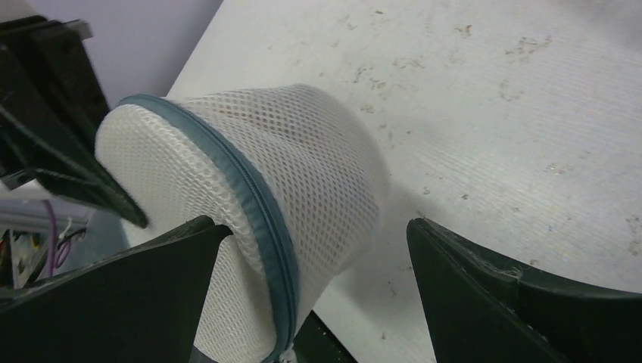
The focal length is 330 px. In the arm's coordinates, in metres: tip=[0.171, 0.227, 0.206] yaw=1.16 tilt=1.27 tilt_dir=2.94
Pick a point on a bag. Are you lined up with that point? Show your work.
Bag: at (303, 166)
Spot straight below the gripper: (330, 227)
Error right in the picture ≈ -0.005 m
Error up in the picture ≈ 0.027 m
Picture right, in the arm's axes = (cos(yaw), sin(yaw)) = (cos(1.16), sin(1.16)) = (0.399, 0.917)
Picture up, in the arm's axes = (-sin(yaw), cos(yaw)) = (-0.917, 0.399)
Move = error right * picture right + error up * picture up = -0.005 * (0.399, 0.917) + 0.027 * (-0.917, 0.399) = (-0.027, 0.006) m
Goal = tip + move = (0.171, 0.227) + (-0.027, 0.006) = (0.144, 0.233) m
Length of the move = sqrt((-0.027)^2 + 0.006^2) = 0.028 m
Lined up (within 0.02 m)? 0.028 >= 0.02, so no
